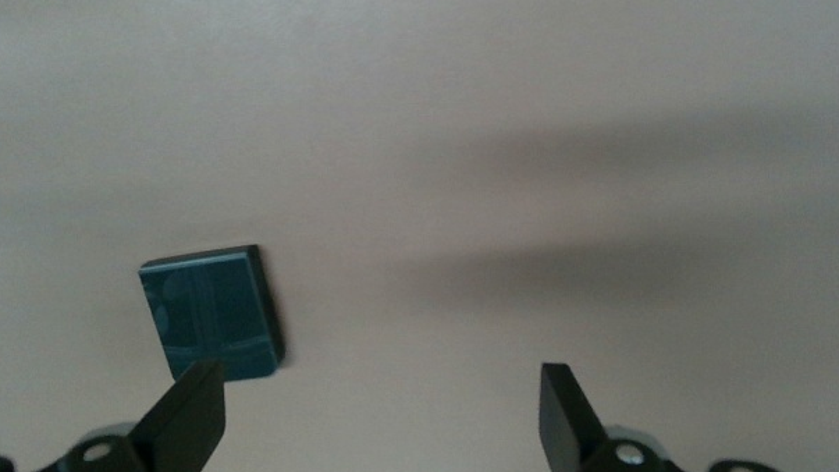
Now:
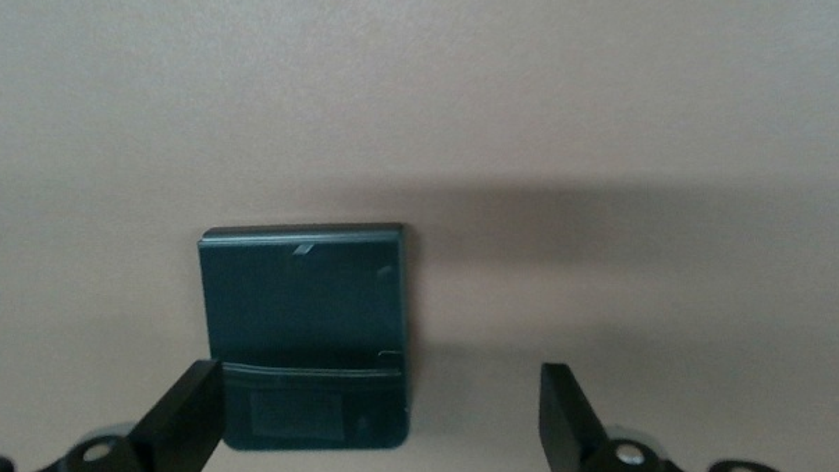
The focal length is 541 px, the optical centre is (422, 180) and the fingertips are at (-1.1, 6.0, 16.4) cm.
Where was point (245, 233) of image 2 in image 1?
[178, 259]
